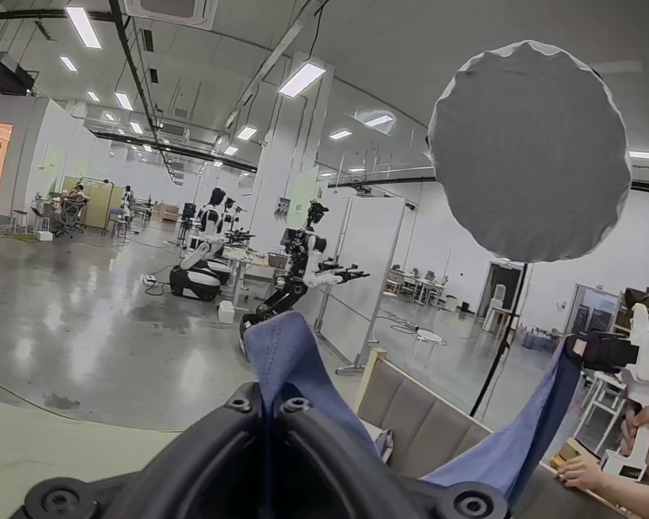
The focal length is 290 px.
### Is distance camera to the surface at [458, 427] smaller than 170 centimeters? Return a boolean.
True

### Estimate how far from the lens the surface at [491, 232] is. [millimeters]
Estimated at 1084 millimeters.

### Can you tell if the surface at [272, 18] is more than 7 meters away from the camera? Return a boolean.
False

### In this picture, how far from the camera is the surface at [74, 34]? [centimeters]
About 316.6 centimeters.

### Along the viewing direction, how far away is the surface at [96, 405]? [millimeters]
Depth: 1192 millimeters.

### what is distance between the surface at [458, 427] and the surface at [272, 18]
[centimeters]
Around 626.8 centimeters.

